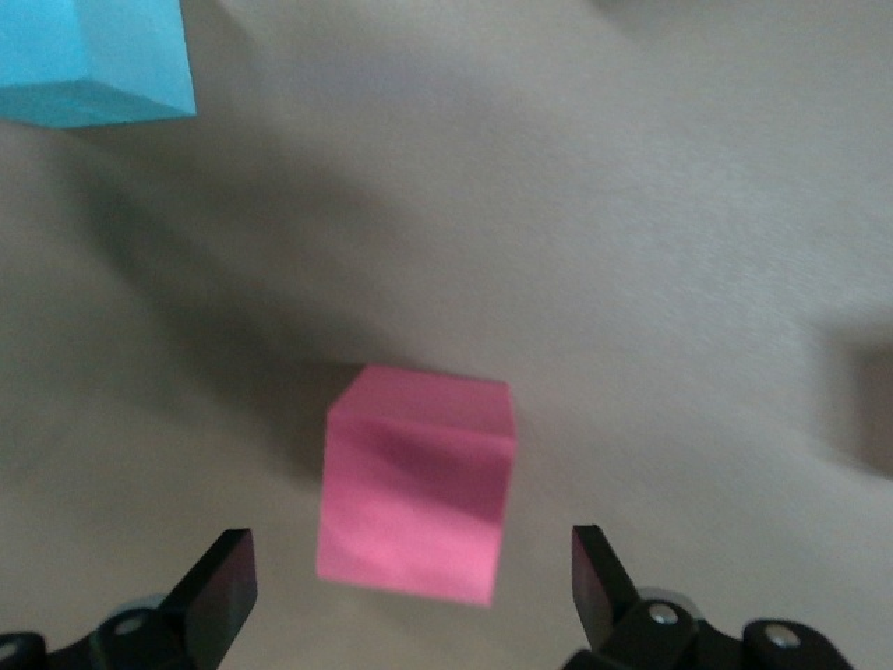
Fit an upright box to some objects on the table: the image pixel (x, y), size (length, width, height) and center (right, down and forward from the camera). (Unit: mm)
pink cube: [417, 471]; [58, 56, 62]; [-8, 48, 196] mm

